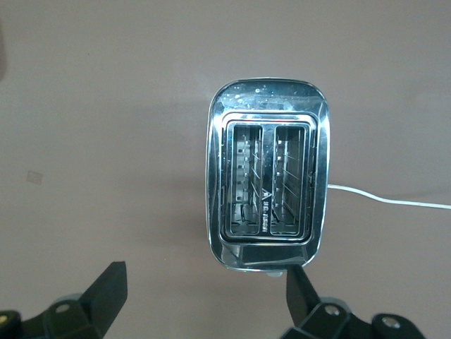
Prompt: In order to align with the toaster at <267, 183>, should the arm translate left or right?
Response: right

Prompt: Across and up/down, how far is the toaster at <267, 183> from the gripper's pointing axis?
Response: right 6.4 centimetres / up 2.1 centimetres

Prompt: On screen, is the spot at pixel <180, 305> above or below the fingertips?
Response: below

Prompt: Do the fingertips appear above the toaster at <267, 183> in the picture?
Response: no

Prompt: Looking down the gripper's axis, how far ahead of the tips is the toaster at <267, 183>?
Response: about 18.8 centimetres

